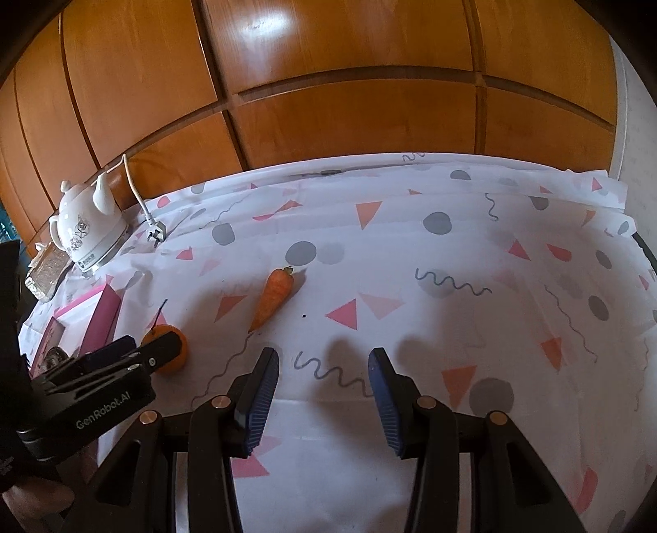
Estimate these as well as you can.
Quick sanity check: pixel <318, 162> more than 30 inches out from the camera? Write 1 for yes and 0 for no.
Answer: 0
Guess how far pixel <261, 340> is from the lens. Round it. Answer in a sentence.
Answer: It's roughly 7 inches from the lens.
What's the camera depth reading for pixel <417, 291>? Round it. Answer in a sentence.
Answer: Pixel <417, 291> sits about 8 inches away.
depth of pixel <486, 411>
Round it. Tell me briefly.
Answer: Close to 5 inches.
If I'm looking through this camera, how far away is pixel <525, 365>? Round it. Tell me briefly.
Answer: Roughly 5 inches.
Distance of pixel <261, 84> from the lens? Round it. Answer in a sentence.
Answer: Pixel <261, 84> sits about 11 inches away.
